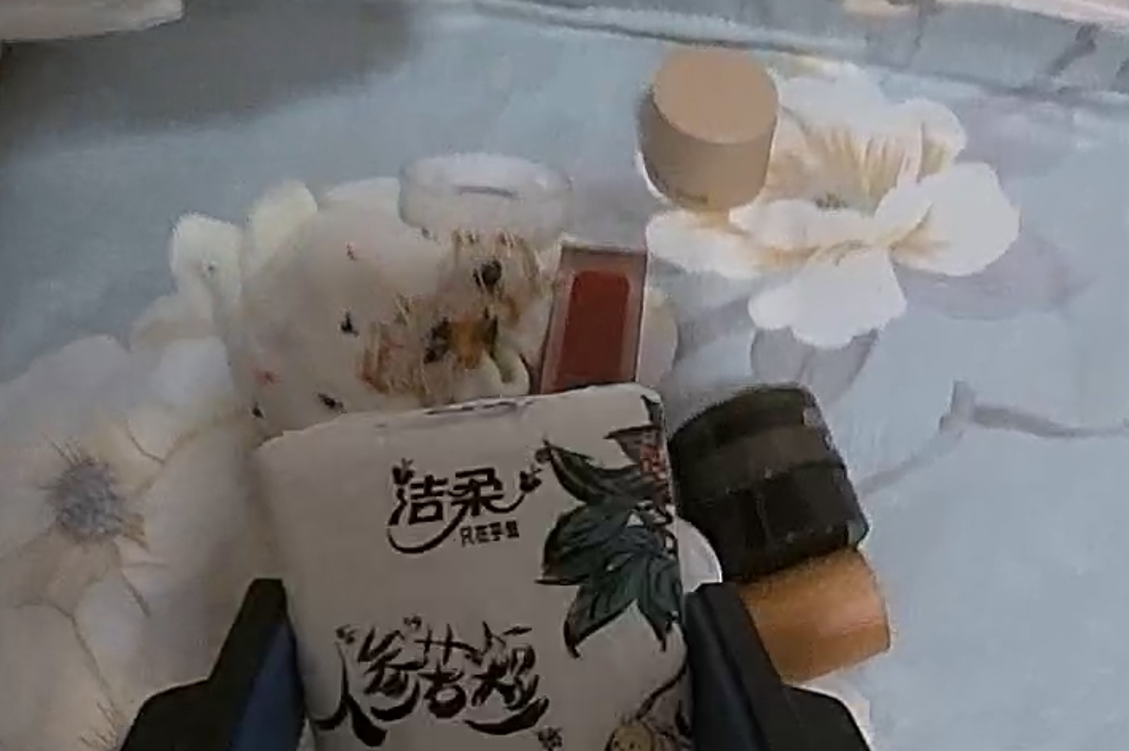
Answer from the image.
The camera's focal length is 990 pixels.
<question>Rotating the picture 90 degrees counterclockwise, which would sit farther left, the beige cylinder near [707, 128] or the speckled sock near [394, 311]?</question>
<answer>The beige cylinder</answer>
<question>In OpenGL-style texture coordinates with v = 0 at the bottom of the image, which has the smaller v, the speckled sock near [394, 311] or the cork?</question>
<answer>The cork</answer>
<question>A crop window starts centred on the image; to bring it closer to the black lid, should it slide right or left?</question>
<answer>Right</answer>
<question>Reading across the image the way English is read, which one comes earlier, the beige cylinder near [707, 128] or the white tissue pack?</question>
<answer>The white tissue pack</answer>
<question>If the camera image is displayed rotated a half-turn, which side, left or right, would the white tissue pack be on relative to the black lid?</question>
<answer>Right</answer>
<question>Is the sign of range_to(the beige cylinder near [707, 128]) minus range_to(the white tissue pack) negative or positive?</question>
<answer>Positive</answer>
